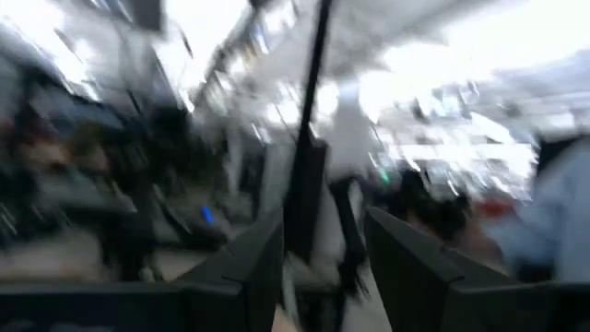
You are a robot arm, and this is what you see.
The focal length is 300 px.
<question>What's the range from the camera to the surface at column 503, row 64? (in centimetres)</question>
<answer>approx. 277.2 cm</answer>
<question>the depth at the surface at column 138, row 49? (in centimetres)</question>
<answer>approx. 289.2 cm</answer>
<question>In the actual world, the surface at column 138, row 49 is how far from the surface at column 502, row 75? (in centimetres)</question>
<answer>approx. 353.8 cm</answer>
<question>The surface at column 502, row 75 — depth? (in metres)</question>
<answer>approx. 2.840 m</answer>
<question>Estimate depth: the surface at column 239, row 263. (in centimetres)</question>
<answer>approx. 6.6 cm</answer>
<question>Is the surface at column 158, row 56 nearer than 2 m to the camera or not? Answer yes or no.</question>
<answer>no</answer>
